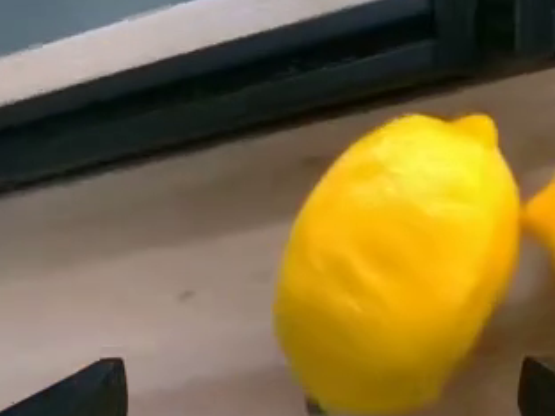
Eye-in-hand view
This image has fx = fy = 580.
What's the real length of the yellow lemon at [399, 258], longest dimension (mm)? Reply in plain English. Based on the photo, the length of the yellow lemon at [399, 258] is estimated at 71 millimetres.
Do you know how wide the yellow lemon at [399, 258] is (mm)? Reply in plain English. The estimated width of the yellow lemon at [399, 258] is 44 millimetres.
